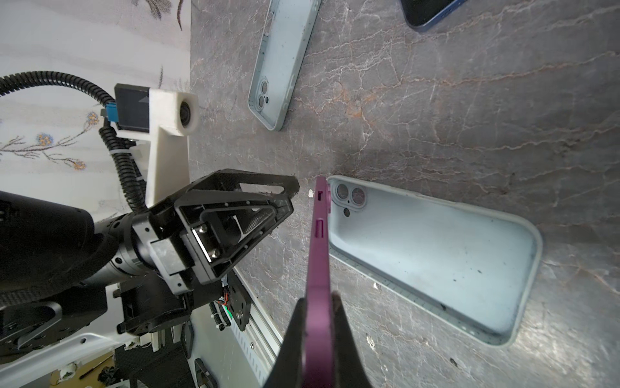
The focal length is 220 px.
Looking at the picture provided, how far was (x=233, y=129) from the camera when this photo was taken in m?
0.37

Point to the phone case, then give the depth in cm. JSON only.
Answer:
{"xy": [436, 255], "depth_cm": 15.3}

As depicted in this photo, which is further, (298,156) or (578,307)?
(298,156)

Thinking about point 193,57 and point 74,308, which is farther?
point 193,57

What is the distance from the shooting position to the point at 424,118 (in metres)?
0.15

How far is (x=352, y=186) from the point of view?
0.657ft

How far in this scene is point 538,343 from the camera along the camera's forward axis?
0.391 feet

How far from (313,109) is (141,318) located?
1.195ft

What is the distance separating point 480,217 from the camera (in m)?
0.13

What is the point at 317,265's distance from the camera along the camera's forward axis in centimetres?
8.0

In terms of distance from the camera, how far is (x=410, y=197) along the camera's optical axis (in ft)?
0.54

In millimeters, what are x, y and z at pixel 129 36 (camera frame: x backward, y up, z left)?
(-459, 294, 399)

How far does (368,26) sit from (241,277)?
389mm

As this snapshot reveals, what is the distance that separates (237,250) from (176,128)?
0.10 metres

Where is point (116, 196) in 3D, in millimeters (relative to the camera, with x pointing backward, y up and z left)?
(-535, -25, 495)

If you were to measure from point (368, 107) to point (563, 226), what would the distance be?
13.5 centimetres

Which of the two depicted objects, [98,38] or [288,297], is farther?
[98,38]

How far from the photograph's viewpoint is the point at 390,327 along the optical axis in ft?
0.60
